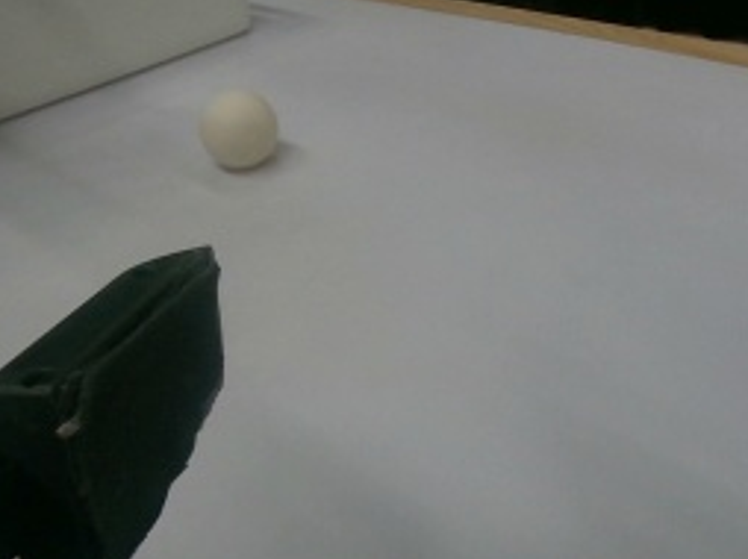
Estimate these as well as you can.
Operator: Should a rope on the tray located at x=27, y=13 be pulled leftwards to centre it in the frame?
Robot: No
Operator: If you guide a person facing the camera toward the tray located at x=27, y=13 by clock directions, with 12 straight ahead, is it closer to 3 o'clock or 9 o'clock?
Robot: 3 o'clock
